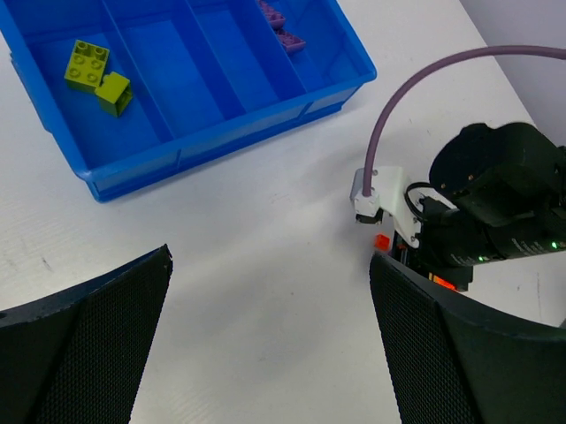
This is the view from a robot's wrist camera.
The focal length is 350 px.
From the camera's view, can you rule out the purple brick near (294,44) being to the left of the green brick near (89,57)?
A: yes
B: no
A
Horizontally speaking, is the purple brick near (294,44) between the green brick near (89,57) and the left edge of the image?
A: no
B: yes
A
